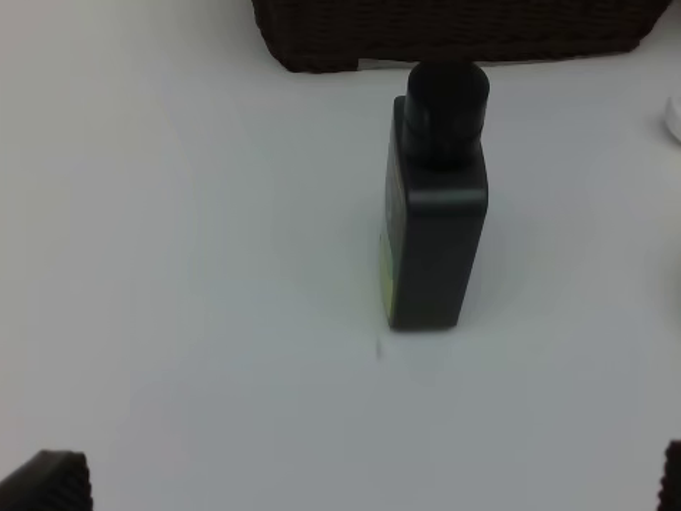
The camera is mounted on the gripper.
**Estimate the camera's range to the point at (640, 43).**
0.545 meters

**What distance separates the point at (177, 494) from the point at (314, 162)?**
0.198 meters

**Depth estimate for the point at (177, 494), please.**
0.368 meters

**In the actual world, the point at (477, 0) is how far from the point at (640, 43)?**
0.131 meters

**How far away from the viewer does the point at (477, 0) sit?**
0.477 meters

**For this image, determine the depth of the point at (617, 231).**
0.458 meters

